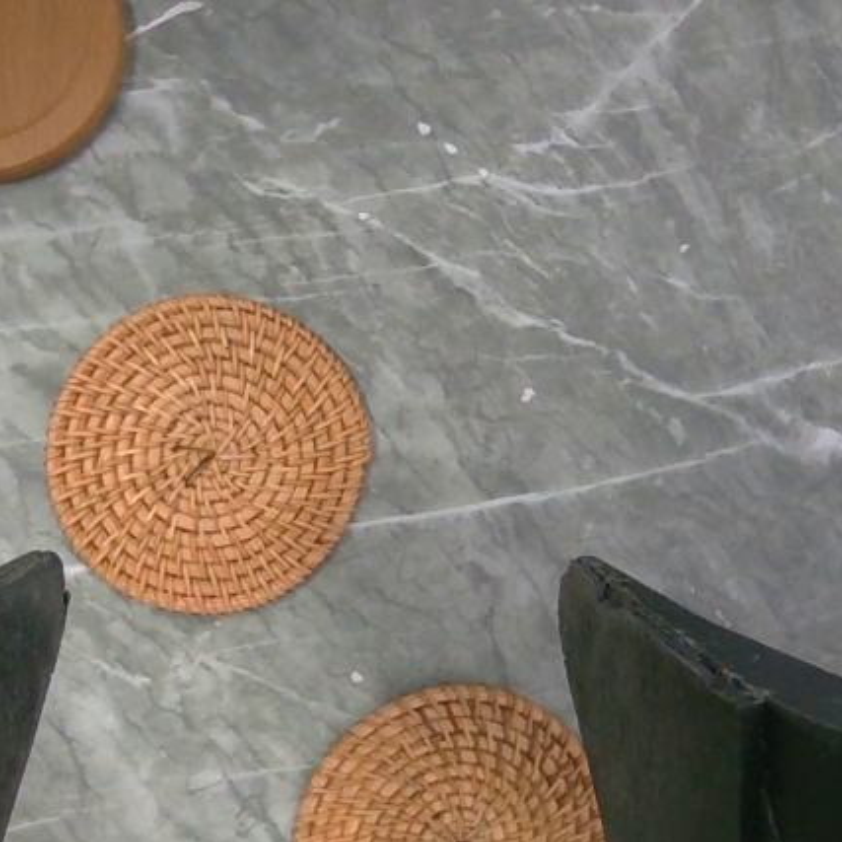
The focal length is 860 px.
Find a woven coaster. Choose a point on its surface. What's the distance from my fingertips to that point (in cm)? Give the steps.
Where the fingertips would meet: pixel (309, 577), depth ≈ 14.9 cm
Woven coaster: pixel (208, 428), depth ≈ 26.5 cm
Ahead = object depth − fingertip depth = 26.5 − 14.9 = 11.6 cm
Right of the fingertips ≈ -3.6 cm
Down from the fingertips ≈ -3.1 cm
Distance = √(ahead² + right² + down²) = √(11.6² + (-3.6)² + (-3.1)²) = 12.5 cm
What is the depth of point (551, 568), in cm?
28.6
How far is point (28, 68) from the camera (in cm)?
25.6
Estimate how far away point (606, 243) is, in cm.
28.8
